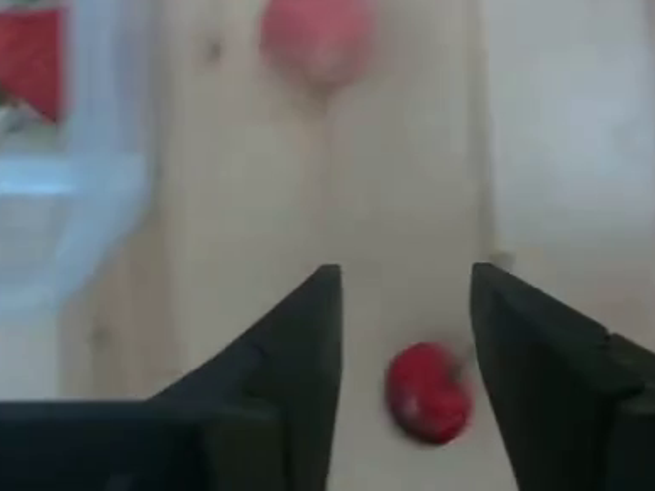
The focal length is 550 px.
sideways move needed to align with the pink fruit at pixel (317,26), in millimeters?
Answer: 20 mm left.
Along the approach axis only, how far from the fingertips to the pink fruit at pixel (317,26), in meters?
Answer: 0.047 m.
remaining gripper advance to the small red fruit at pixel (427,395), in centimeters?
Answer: 1.4 cm.
